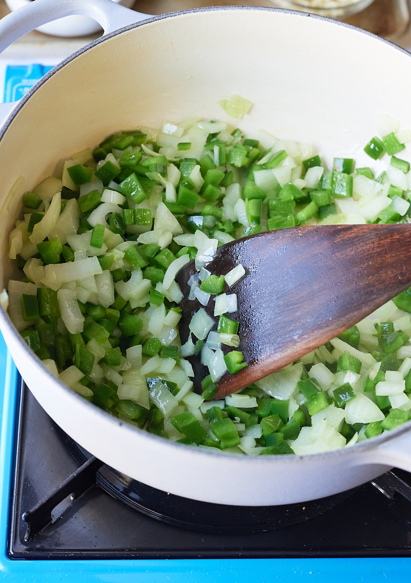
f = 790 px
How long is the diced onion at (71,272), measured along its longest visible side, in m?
0.030 meters.
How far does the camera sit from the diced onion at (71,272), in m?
0.402 meters.
